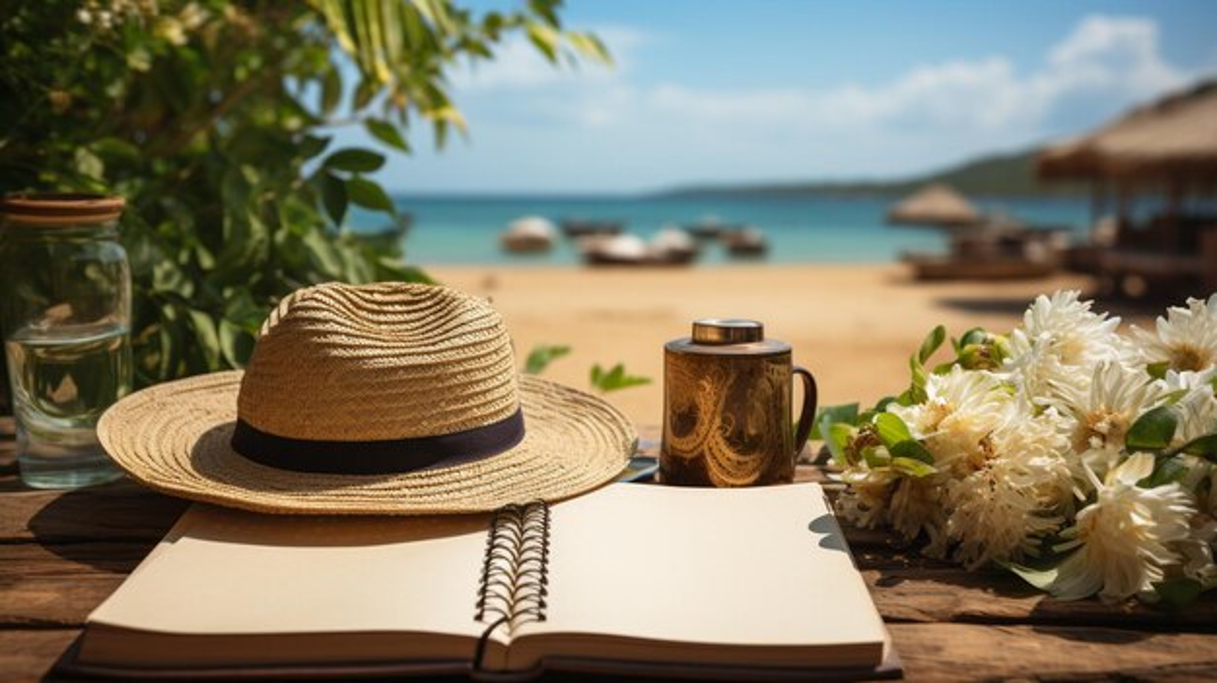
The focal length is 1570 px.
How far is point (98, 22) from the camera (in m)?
1.141
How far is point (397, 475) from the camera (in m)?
1.051
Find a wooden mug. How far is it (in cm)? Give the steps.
Pixel: (731, 407)
Endpoints: (730, 485), (733, 320)
Size in the image = √((733 - 730)² + (485 - 320)²) = 165 px
Real size ≈ 11.2 cm
Depth = focal length × real size / size in the image = 1570 × 11.2 / 165 = 106.6 cm
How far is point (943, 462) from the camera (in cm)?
104.4
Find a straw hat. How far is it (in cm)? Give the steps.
Pixel: (370, 413)
Endpoints: (98, 425), (619, 413)
Size in the image = √((619 - 98)² + (425 - 413)²) = 521 px
Real size ≈ 34.9 cm
Depth = focal length × real size / size in the image = 1570 × 34.9 / 521 = 105.2 cm
